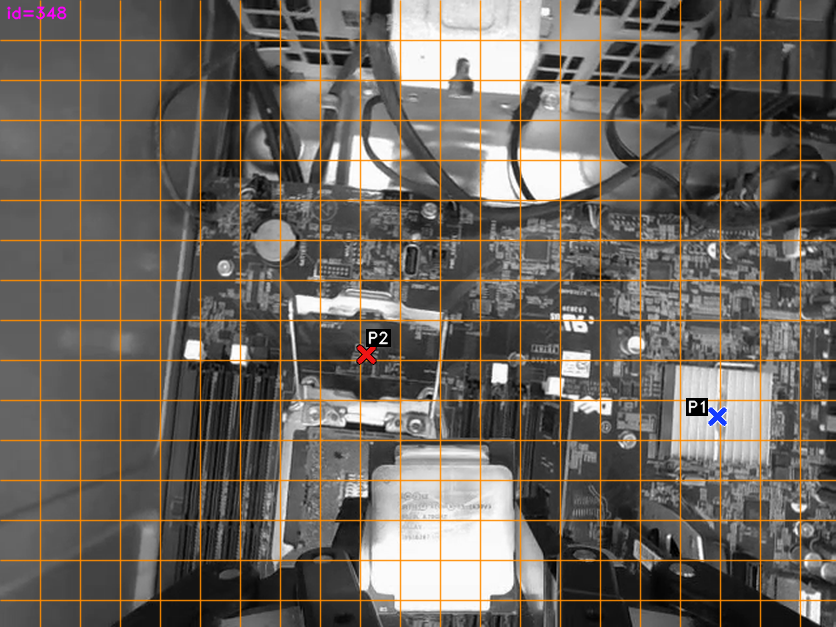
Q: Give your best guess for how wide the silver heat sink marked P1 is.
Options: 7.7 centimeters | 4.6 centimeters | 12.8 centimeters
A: 4.6 centimeters
